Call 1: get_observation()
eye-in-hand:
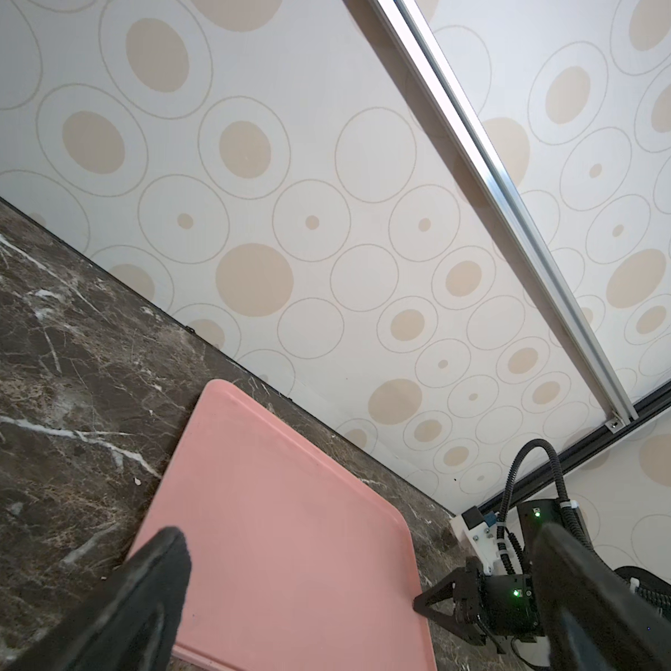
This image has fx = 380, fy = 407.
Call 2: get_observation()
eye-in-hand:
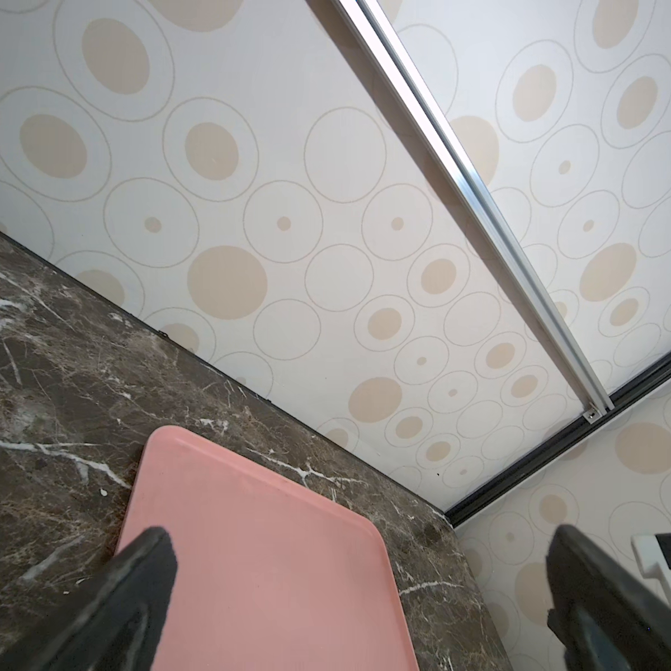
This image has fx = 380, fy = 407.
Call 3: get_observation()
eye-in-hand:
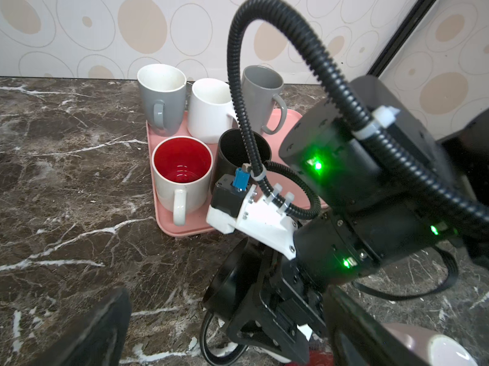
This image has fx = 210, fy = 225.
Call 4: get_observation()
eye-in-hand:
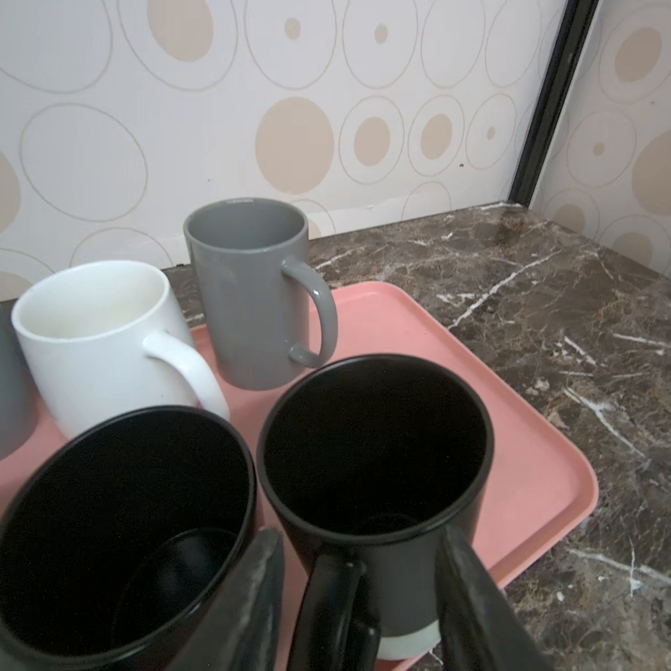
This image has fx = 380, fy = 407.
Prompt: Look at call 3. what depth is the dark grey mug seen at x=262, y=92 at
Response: 0.372 meters

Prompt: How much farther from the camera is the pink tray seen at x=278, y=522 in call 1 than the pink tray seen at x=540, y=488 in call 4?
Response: 0.160 meters

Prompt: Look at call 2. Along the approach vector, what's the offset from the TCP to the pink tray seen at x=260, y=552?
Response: 0.195 meters

